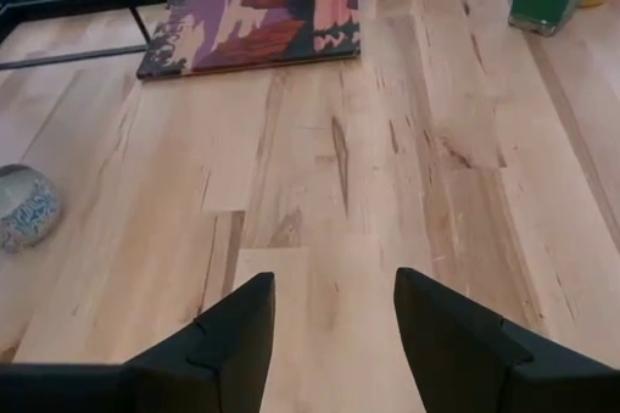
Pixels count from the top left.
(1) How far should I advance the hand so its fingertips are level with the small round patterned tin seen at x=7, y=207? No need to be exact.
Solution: Approximately 155 mm.
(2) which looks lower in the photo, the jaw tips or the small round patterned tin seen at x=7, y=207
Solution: In the photo, the jaw tips appear lower than the small round patterned tin seen at x=7, y=207.
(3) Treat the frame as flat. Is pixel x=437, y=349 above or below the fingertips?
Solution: In the frame, pixel x=437, y=349 is below the fingertips.
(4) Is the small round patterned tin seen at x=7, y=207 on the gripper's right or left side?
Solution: Confirmed: left.
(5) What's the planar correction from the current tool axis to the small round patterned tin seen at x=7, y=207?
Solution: Go 210 mm left and 25 mm down.
